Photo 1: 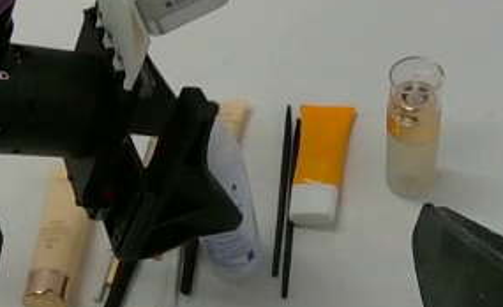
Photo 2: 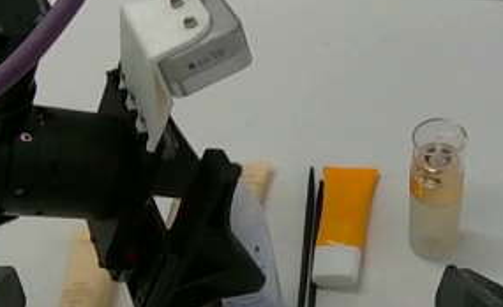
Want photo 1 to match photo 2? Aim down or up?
up
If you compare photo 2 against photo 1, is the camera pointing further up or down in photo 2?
up
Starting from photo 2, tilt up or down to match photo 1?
down
